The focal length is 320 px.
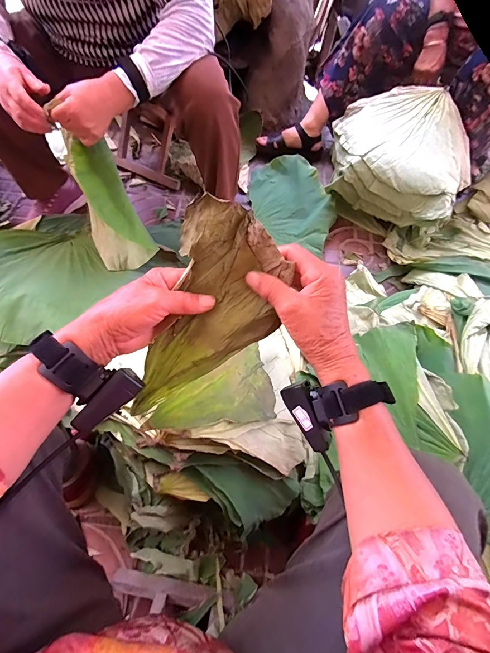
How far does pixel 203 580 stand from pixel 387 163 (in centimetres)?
104.0

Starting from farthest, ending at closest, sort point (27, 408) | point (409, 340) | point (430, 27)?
point (430, 27)
point (409, 340)
point (27, 408)

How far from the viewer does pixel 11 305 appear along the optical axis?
696 millimetres

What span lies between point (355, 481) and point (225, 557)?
0.506 m

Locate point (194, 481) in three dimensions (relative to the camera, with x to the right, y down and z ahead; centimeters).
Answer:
(-8.0, 24.4, 51.2)

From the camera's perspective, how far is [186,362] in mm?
349

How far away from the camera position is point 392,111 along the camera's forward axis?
88.0 cm

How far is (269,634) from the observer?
0.326 metres

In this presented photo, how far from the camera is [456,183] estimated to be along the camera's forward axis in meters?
0.833

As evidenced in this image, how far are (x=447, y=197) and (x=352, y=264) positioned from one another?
0.276 m

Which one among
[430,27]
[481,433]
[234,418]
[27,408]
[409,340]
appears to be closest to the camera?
[27,408]

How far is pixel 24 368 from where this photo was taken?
0.909 feet

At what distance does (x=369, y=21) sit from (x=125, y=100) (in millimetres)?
770

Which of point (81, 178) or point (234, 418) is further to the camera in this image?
point (81, 178)

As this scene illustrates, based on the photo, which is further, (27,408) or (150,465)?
(150,465)

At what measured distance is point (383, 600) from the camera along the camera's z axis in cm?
22.5

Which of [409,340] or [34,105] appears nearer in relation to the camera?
[34,105]

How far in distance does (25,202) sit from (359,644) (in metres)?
1.245

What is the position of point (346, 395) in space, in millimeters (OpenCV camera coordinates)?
(88, 59, 279)

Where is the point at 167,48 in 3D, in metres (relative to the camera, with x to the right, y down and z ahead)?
(-0.134, -0.482, 0.564)

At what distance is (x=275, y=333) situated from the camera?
27.68 inches

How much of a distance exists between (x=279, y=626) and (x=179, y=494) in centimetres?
22.5

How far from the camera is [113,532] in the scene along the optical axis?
0.651 m
